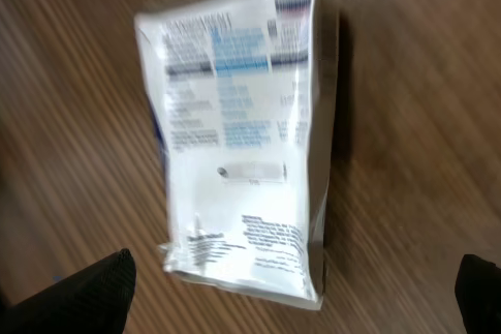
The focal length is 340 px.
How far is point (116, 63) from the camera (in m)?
0.17
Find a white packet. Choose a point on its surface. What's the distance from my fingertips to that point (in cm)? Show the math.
Where the fingertips would meet: at (294, 269), depth ≈ 9.5 cm
White packet: at (240, 50), depth ≈ 10.9 cm
Ahead = object depth - fingertip depth = 10.9 - 9.5 = 1.4 cm
Right of the fingertips ≈ -1.8 cm
Down from the fingertips ≈ -6.6 cm
Distance = √(ahead² + right² + down²) = √(1.4² + (-1.8)² + (-6.6)²) = 7.0 cm
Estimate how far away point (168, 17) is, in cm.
11.9
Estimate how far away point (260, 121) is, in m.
0.11
